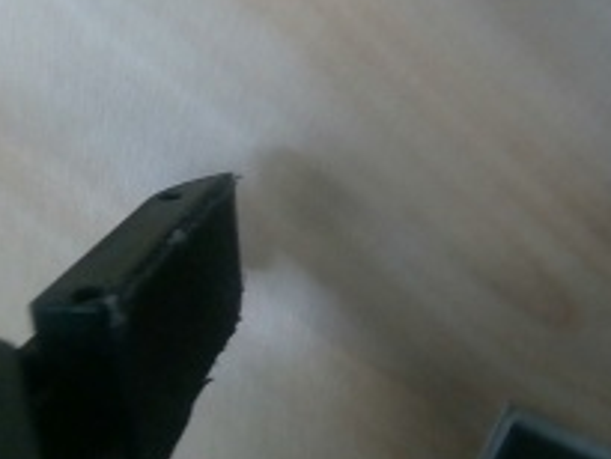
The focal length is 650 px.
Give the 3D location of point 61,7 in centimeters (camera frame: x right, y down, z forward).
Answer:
(-4.1, -3.8, 11.6)

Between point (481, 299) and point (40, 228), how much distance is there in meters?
0.079

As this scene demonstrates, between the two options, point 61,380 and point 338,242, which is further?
point 338,242

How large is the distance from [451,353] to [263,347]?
0.034m

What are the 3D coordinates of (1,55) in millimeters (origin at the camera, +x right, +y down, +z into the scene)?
(-51, -30, 119)

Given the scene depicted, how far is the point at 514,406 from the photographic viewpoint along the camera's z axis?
11.6 cm

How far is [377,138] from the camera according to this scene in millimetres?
112

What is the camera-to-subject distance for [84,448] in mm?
71

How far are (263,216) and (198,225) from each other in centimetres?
3.6

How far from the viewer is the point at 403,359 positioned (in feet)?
0.387

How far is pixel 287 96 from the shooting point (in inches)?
4.44

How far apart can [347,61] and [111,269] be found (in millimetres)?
57

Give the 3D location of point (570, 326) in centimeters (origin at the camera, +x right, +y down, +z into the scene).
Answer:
(4.8, 1.8, 11.2)

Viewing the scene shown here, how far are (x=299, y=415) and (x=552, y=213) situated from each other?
59mm

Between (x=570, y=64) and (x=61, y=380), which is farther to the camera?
(x=570, y=64)

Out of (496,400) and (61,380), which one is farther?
(496,400)

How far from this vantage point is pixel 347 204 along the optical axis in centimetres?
11.5

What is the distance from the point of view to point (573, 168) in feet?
0.353

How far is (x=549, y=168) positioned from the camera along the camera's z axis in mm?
108

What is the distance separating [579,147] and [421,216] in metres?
0.030

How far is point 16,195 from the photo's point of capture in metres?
0.123
